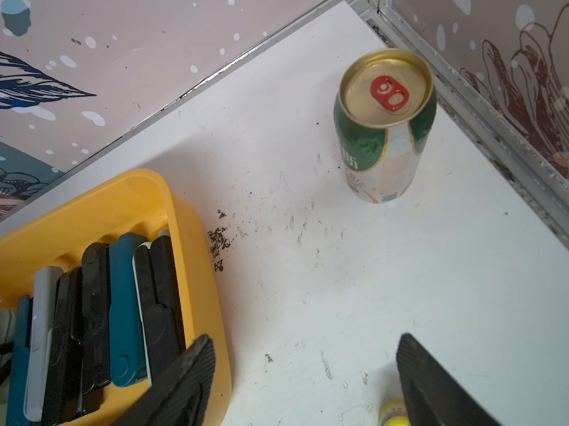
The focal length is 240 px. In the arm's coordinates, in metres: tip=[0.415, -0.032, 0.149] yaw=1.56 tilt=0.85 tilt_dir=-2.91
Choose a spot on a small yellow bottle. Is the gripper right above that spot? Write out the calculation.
Small yellow bottle: pixel (393, 410)
Where the gripper would land: (346, 324)
Offset right in the picture ≈ 0.034 m
Offset up in the picture ≈ -0.053 m
Picture right, in the arm's axes = (cos(yaw), sin(yaw)) = (cos(1.56), sin(1.56)) = (0.011, 1.000)
Picture up, in the arm's axes = (-sin(yaw), cos(yaw)) = (-1.000, 0.011)
Move = offset right × picture right + offset up × picture up = 0.034 × (0.011, 1.000) + (-0.053) × (-1.000, 0.011) = (0.053, 0.033) m
Target = tip + move = (0.415, -0.032) + (0.053, 0.033) = (0.468, 0.001) m
Distance to move = √(0.053² + 0.033²) = 0.062 m
Lined up (within 0.02 m)? 0.062 ≥ 0.02, so no
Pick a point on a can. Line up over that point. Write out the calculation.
Can: pixel (386, 101)
Where the gripper would land: (346, 324)
Offset right in the picture ≈ 0.043 m
Offset up in the picture ≈ 0.120 m
Picture right, in the arm's axes = (cos(yaw), sin(yaw)) = (cos(1.56), sin(1.56)) = (0.011, 1.000)
Picture up, in the arm's axes = (-sin(yaw), cos(yaw)) = (-1.000, 0.011)
Move = offset right × picture right + offset up × picture up = 0.043 × (0.011, 1.000) + 0.120 × (-1.000, 0.011) = (-0.120, 0.044) m
Target = tip + move = (0.415, -0.032) + (-0.120, 0.044) = (0.295, 0.012) m
Distance to move = √((-0.120)² + 0.044²) = 0.128 m
Lined up already (within 0.02 m)? 0.128 ≥ 0.02, so no
